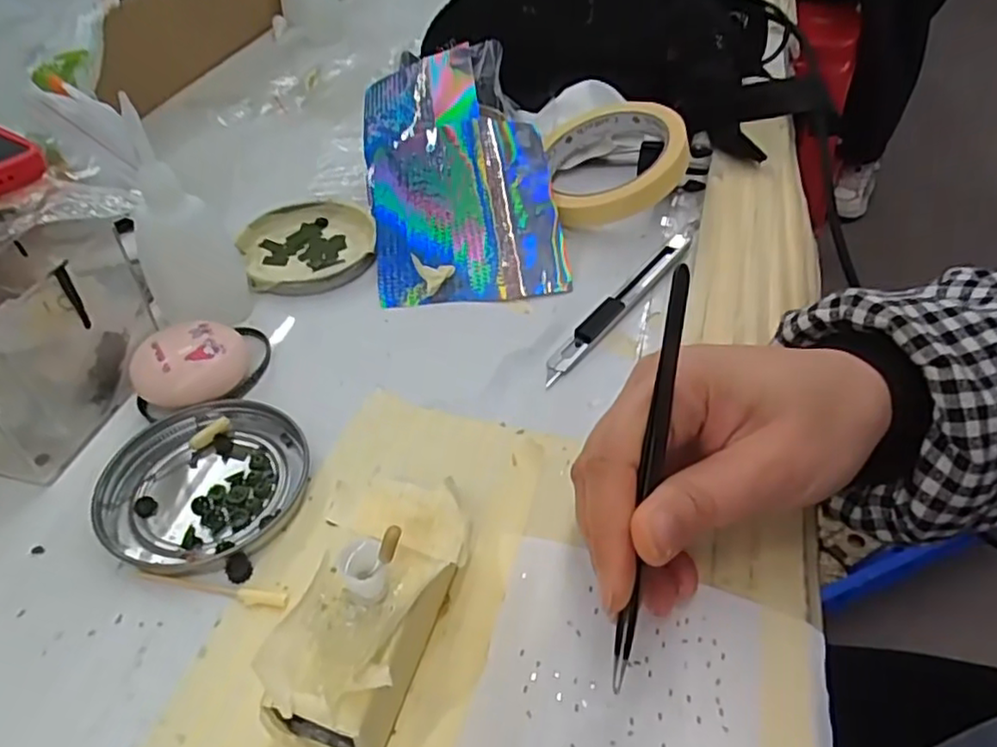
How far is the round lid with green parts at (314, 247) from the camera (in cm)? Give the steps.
Edge pixels: (244, 262), (375, 233)
True size across the view ≈ 7.7 cm
Apparent size = √((375 - 244)² + (262 - 233)²) = 134 px
Focal length ≈ 670 px
Depth = focal length × true size / apparent size = 670 × 7.7 / 134 = 38.5 cm
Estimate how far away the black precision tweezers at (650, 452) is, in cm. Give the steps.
Edge pixels: (685, 263), (613, 691)
True size across the view ≈ 13.8 cm
Apparent size = √((685 - 613)² + (691 - 263)²) = 434 px
Depth = focal length × true size / apparent size = 670 × 13.8 / 434 = 21.3 cm
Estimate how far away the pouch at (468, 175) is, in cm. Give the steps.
Edge pixels: (468, 44), (468, 301)
True size across the view ≈ 15.1 cm
Apparent size = 301 - 44 = 257 px
Depth = focal length × true size / apparent size = 670 × 15.1 / 257 = 39.4 cm
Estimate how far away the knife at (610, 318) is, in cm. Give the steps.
Edge pixels: (546, 376), (692, 230)
True size across the view ≈ 10.6 cm
Apparent size = √((692 - 546)² + (376 - 230)²) = 206 px
Depth = focal length × true size / apparent size = 670 × 10.6 / 206 = 34.5 cm
